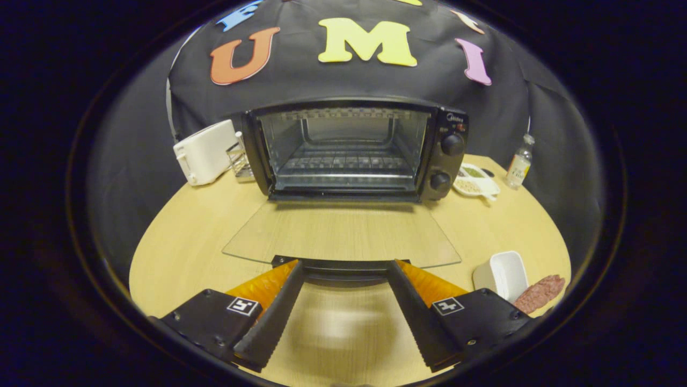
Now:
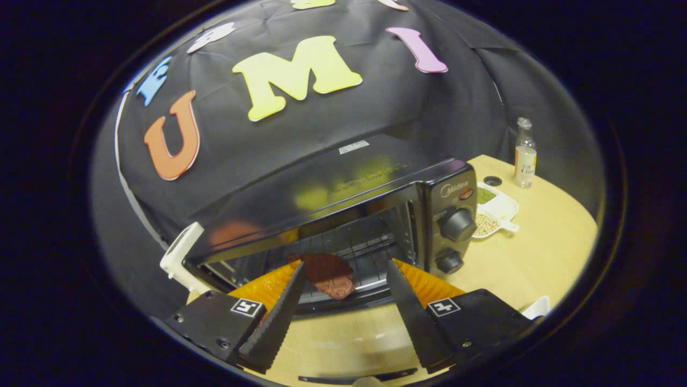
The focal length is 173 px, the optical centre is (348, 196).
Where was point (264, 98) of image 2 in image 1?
[336, 49]
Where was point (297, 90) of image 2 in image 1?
[364, 53]
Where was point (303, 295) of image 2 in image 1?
[317, 179]
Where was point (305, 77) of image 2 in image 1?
[374, 46]
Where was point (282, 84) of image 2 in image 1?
[354, 45]
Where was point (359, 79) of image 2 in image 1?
[415, 63]
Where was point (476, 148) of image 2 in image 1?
[486, 150]
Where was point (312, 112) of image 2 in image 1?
[369, 71]
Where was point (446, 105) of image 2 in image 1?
[475, 108]
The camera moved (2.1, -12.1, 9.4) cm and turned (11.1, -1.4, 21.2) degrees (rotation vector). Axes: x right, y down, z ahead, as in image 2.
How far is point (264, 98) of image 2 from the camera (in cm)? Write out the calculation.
Same point in image 1: (336, 49)
Lens distortion: too large to triangulate
Estimated depth ~ 37.9 cm
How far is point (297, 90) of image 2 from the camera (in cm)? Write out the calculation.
Same point in image 1: (364, 53)
Lens distortion: too large to triangulate
Estimated depth ~ 39.1 cm
